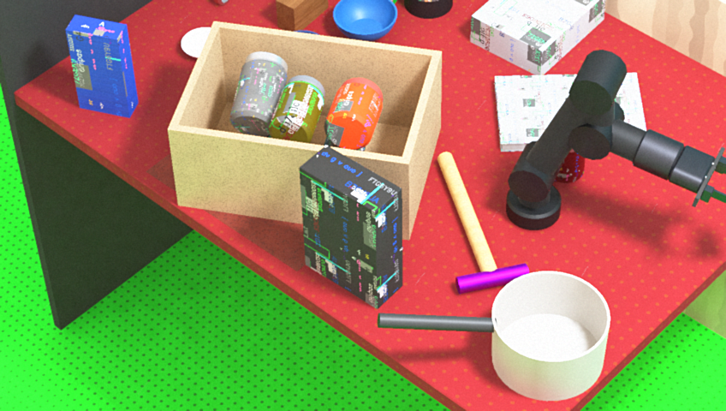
> Tell me the distance from the viewpoint to the bowl located at (365, 18). Answer in meters. Return JSON.
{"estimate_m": 3.25}
> depth of point (265, 180)
Answer in meters. Return JSON.
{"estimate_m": 2.86}
> How much more distant from the viewpoint is point (147, 342) than the jar located at (298, 110)? Answer in meters. Return JSON.
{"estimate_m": 0.71}
> depth of point (235, 177)
Answer in meters. Return JSON.
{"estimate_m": 2.87}
> please estimate depth for the box located at (102, 66)
Answer in meters. Return JSON.
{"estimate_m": 3.02}
> Work out how far the pot located at (535, 334) is from the jar located at (298, 110). Answer in meters. Return JSON.
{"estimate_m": 0.51}
> Is point (417, 400) located more distant from the camera compared to point (523, 379)? Return JSON.
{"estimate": true}
> Depth to the pot located at (535, 334), please. Answer in meters. Return JSON.
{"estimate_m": 2.74}
